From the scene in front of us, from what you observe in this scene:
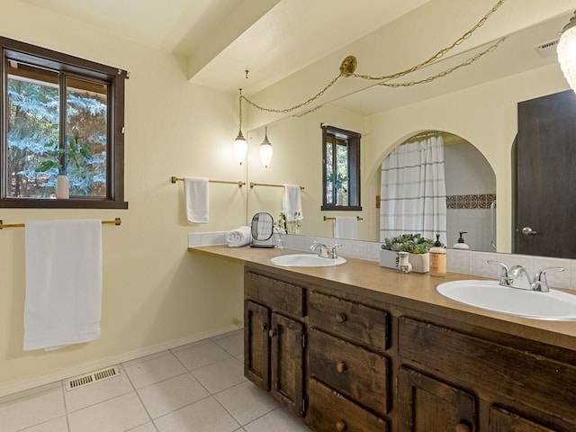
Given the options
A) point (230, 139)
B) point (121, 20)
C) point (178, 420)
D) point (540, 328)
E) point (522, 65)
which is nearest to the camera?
point (540, 328)

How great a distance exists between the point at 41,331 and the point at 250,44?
2286 mm

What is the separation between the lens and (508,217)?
1.36 meters

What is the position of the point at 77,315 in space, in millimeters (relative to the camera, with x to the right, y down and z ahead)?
(-1410, 667, 2029)

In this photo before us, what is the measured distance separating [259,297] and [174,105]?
1738mm

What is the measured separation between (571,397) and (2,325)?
8.82 ft

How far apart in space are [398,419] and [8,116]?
2.68 meters

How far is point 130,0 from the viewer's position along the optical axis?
183 centimetres

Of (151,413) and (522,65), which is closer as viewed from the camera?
(522,65)

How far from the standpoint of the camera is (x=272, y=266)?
163cm

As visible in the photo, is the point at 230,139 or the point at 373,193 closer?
the point at 373,193

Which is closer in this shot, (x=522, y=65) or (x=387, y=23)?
(x=522, y=65)

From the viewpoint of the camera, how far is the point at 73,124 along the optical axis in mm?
2148

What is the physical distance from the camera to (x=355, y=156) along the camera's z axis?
2.04 meters

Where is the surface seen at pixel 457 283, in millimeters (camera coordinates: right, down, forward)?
(695, 275, 1238)

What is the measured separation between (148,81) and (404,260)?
88.6 inches

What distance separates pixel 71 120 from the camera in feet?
7.04

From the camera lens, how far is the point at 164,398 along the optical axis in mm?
1816

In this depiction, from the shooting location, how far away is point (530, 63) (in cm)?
129

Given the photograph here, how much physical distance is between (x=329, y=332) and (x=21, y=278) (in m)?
1.95

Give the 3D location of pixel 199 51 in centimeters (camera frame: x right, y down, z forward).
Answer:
(-70, -129, 238)

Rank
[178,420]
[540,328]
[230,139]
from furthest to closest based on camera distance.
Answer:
1. [230,139]
2. [178,420]
3. [540,328]

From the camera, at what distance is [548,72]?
125cm
